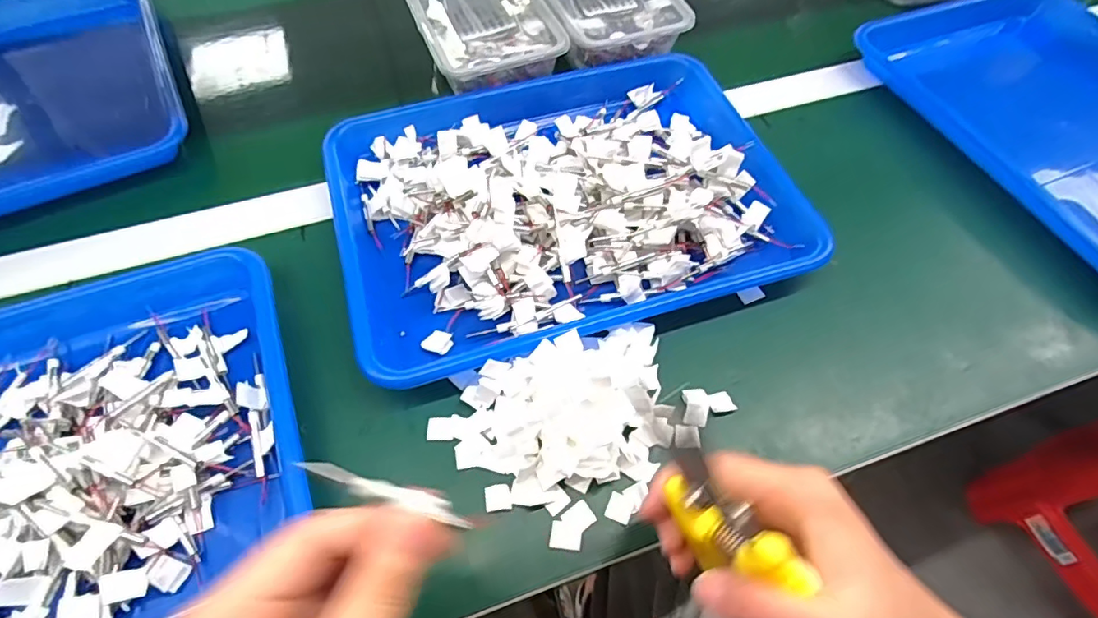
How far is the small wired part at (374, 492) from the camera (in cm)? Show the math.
Edges: (295, 465), (471, 521)
Physical size ≈ 6.5 cm
Size in the image = √((471 - 295)² + (521 - 465)²) = 185 px
Focal length ≈ 540 px
Distance = focal length × physical size / size in the image = 540 × 6.5 / 185 = 19.0 cm
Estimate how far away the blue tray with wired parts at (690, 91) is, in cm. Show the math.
Edges: (353, 347), (829, 228)
Physical size ≈ 37.9 cm
Size in the image = √((829 - 353)² + (347 - 228)²) = 491 px
Distance = focal length × physical size / size in the image = 540 × 37.9 / 491 = 41.7 cm
